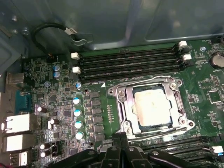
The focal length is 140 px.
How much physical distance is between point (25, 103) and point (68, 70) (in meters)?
0.067

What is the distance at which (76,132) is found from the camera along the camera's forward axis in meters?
0.167

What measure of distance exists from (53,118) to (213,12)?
0.228 m

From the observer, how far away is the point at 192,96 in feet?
0.610

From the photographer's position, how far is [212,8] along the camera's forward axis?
15.5cm

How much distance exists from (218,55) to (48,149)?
0.256 m

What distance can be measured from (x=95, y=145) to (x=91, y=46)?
0.131 meters

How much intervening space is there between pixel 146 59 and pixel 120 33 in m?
0.051

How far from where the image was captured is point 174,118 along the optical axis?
17.0 centimetres

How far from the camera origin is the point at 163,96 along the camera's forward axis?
0.176m

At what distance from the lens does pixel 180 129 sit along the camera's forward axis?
170mm

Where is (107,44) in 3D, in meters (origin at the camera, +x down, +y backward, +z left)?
(-0.058, -0.197, 0.005)

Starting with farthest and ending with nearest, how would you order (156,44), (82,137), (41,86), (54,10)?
1. (156,44)
2. (41,86)
3. (82,137)
4. (54,10)

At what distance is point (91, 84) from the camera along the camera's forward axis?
185mm

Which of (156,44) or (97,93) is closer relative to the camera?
(97,93)

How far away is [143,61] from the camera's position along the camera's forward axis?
0.641 ft

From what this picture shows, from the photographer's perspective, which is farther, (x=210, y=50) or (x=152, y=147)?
(x=210, y=50)

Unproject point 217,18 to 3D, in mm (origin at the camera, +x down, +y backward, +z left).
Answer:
(-84, -172, -132)

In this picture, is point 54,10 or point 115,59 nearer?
point 54,10

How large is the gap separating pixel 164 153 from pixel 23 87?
0.169 m

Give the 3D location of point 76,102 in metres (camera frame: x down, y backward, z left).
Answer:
(0.021, -0.169, 0.042)

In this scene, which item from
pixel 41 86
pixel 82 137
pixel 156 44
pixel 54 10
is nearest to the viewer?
pixel 54 10

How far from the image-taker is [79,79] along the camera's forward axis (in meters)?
0.169
